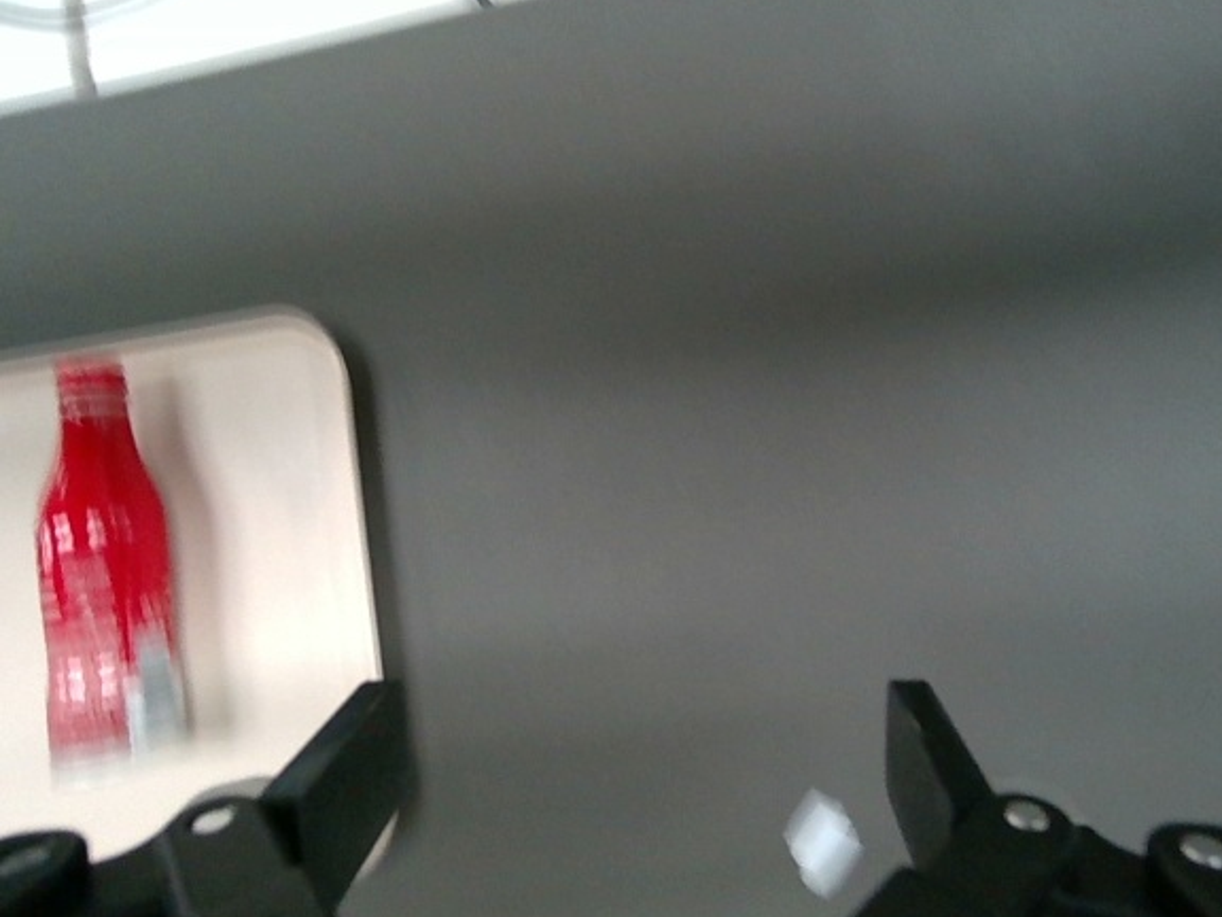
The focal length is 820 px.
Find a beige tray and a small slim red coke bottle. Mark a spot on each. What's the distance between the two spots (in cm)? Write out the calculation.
Beige tray: at (242, 414), depth ≈ 41.9 cm
Small slim red coke bottle: at (115, 688), depth ≈ 39.3 cm
Gap in the image plane ≈ 14.1 cm
Depth gap = 41.9 − 39.3 = 2.6 cm
Total distance = √(gap in the image plane² + depth gap²) = √(14.1² + 2.6²) = 14.3 cm
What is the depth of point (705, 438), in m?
0.398
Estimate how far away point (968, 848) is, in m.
0.090
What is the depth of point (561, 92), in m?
0.415
